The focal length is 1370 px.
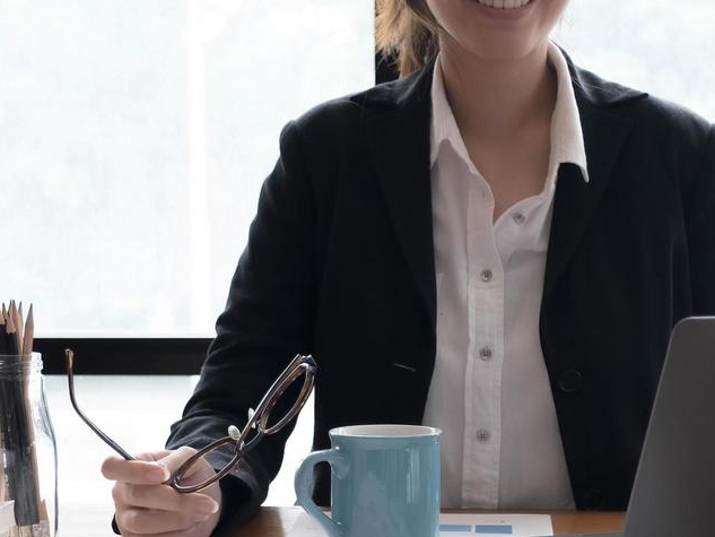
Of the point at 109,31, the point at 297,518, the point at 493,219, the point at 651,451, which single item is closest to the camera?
the point at 651,451

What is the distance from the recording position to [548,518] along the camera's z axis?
1.31 metres

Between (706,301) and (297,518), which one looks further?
(706,301)

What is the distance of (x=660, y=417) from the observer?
91cm

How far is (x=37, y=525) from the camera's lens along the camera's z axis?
45.4 inches

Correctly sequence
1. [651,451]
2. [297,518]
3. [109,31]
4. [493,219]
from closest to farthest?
[651,451]
[297,518]
[493,219]
[109,31]

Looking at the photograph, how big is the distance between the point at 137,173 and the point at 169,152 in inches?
2.7

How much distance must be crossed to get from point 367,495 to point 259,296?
0.56 meters

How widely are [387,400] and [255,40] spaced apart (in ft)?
3.08

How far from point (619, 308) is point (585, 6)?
87 centimetres

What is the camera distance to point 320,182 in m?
1.67

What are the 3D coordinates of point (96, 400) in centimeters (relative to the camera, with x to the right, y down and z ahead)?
(-45, 23, 233)

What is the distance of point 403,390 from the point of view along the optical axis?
1.58 metres

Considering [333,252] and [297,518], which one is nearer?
[297,518]

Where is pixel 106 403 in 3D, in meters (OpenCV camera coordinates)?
(-0.43, 0.23, 2.33)

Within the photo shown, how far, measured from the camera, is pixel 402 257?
161 centimetres

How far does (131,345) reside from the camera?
89.5 inches

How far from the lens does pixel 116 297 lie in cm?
234

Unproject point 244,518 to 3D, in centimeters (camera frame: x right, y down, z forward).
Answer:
(-10, 23, 126)

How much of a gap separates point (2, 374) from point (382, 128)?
68 cm

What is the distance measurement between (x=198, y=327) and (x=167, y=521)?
1.21 m

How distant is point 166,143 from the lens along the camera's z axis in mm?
2340
